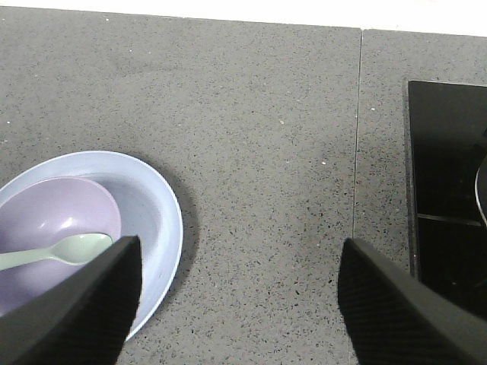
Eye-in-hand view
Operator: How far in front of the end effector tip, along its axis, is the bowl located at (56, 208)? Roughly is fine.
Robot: 27 cm along the approach axis.
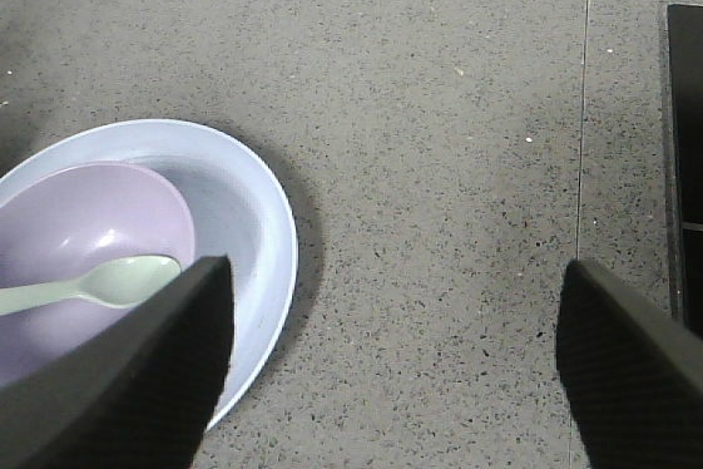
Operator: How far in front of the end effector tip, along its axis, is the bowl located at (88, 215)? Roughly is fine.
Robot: 26 cm along the approach axis.
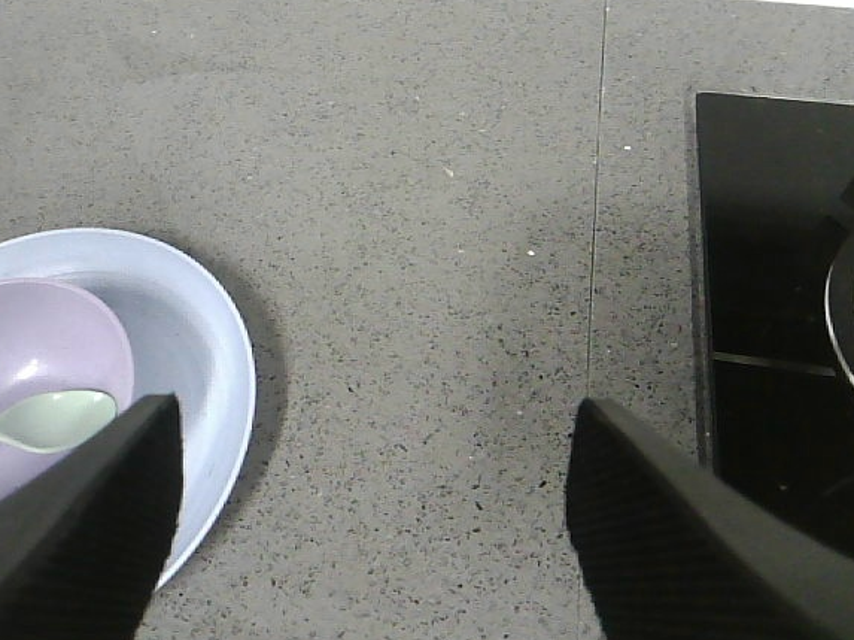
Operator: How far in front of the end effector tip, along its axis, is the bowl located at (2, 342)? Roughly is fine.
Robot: 26 cm along the approach axis.
